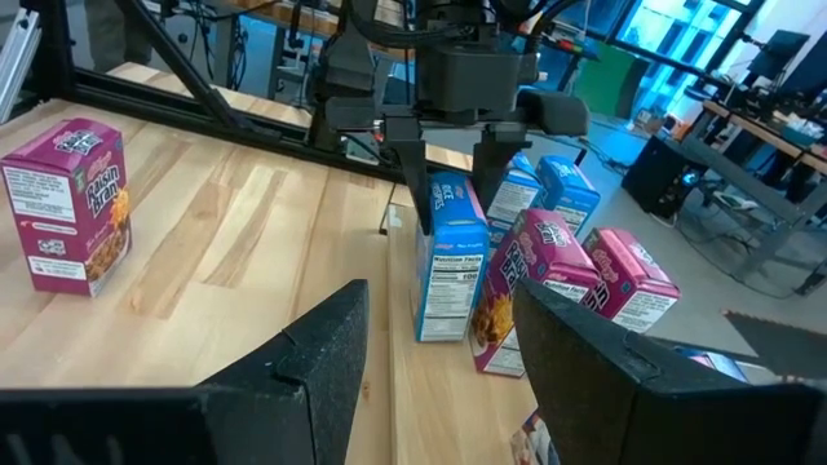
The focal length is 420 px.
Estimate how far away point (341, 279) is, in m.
0.453
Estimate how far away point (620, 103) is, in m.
4.338
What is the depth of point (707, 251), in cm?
281.5
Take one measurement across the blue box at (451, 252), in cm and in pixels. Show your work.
Physical size ≈ 13.5 cm
Opposite edges: (445, 340), (457, 174)
Size in the image = √((457 - 445)² + (340 - 174)²) = 166 px
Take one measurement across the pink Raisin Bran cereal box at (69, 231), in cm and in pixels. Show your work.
Physical size ≈ 13.2 cm
Opposite edges: (58, 125), (76, 293)
Size in the image = √((76 - 58)² + (293 - 125)²) = 169 px
